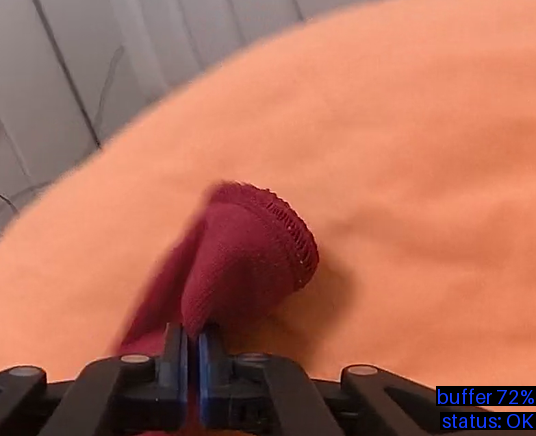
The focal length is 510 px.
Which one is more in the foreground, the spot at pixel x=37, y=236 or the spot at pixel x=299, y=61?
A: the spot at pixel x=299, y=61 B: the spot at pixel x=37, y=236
A
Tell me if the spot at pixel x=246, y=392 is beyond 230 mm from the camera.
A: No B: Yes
A
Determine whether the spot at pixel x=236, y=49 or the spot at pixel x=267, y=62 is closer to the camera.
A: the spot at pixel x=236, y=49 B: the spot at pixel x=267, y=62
B
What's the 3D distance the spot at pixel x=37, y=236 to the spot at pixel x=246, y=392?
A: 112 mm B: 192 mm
B
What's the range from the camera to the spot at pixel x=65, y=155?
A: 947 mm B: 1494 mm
B
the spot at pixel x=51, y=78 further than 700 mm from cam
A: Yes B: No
A
